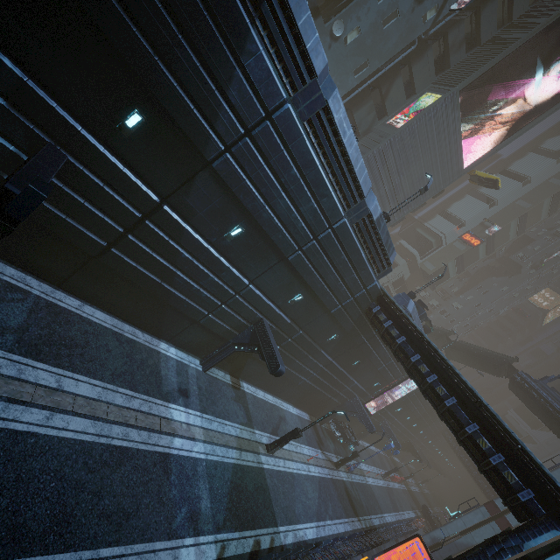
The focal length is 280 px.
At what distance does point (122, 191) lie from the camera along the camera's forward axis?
10.1 m

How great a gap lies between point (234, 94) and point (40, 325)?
1069cm

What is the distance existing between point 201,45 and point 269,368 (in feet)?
43.7

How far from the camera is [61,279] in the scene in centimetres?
1167

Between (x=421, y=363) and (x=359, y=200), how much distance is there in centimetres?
970

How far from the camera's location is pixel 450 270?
51.0m

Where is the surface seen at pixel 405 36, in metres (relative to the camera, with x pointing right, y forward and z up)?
(9.48, 21.14, 18.40)

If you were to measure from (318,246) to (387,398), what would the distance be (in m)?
25.0

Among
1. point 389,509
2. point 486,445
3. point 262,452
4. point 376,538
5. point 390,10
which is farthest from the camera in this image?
point 389,509

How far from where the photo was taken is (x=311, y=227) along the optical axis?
1382cm

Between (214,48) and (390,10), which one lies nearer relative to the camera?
(214,48)

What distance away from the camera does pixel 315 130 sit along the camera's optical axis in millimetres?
11641

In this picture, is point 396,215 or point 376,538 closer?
point 376,538

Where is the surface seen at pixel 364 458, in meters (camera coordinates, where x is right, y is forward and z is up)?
(10.98, 36.41, -23.15)

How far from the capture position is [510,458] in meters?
12.0

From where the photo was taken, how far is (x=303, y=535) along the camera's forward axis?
15.9 m

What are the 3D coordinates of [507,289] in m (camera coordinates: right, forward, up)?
(46.58, 57.22, -1.88)

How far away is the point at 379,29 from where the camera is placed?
20.3 metres

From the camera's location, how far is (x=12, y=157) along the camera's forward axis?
8.57 m

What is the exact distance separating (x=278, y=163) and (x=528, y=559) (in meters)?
19.7

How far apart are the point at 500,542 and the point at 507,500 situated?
1522mm

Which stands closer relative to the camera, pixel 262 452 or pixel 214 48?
pixel 214 48

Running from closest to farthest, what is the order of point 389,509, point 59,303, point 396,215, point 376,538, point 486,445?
point 59,303 < point 486,445 < point 376,538 < point 396,215 < point 389,509
